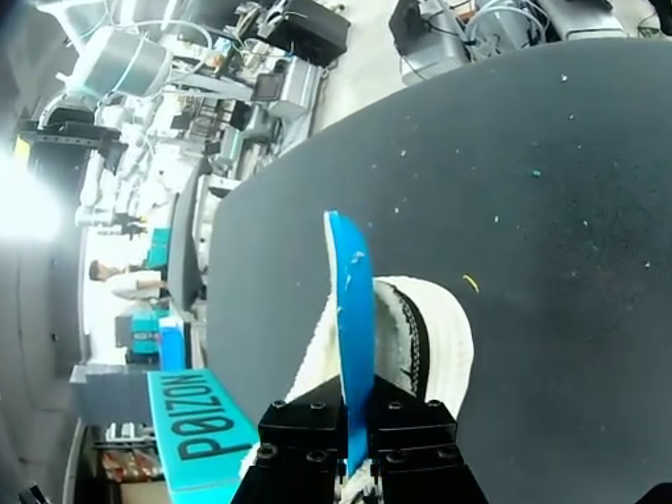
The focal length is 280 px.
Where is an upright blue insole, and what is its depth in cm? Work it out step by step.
Pixel: (349, 312)
Endpoints: (338, 342), (375, 339)
Span in pixels = sqrt((375 - 338)**2 + (342 - 339)**2) = 37 px
Actual span ~ 1.3 cm
Distance = focal length * actual span / span in pixels = 280 * 1.3 / 37 = 9.8 cm
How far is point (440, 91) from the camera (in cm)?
15.9
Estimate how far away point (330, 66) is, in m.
1.626
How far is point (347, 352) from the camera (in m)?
0.091
